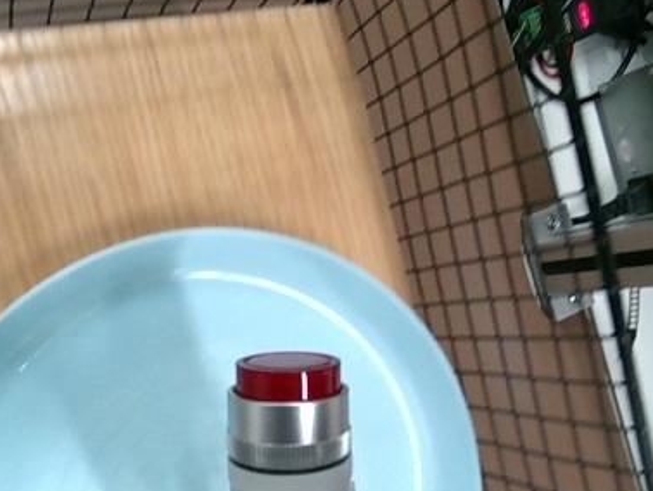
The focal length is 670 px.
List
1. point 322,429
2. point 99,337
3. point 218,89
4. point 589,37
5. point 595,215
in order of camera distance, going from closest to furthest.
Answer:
point 322,429 < point 595,215 < point 99,337 < point 218,89 < point 589,37

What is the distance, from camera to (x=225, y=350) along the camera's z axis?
0.710ft

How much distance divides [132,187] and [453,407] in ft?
0.430

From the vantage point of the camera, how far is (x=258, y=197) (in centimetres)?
23.1

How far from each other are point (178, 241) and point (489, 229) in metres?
0.321

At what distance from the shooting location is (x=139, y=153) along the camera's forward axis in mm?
215

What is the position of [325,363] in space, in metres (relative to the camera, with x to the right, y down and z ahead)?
(0.000, 0.026, 0.146)

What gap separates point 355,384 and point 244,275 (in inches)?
2.22

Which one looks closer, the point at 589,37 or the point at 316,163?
the point at 316,163

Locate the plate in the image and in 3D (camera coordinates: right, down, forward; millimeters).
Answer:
(69,448), at (-76, 60, 193)

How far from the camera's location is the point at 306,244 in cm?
21.3

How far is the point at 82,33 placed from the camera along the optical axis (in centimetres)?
21.2

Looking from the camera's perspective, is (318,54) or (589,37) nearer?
(318,54)

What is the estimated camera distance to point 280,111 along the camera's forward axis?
0.239 meters

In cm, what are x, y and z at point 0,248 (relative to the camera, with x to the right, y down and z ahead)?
(-9.4, 0.1, 19.4)

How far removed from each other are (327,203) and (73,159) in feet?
0.281

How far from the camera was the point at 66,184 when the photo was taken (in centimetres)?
20.4

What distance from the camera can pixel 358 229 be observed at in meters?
0.247
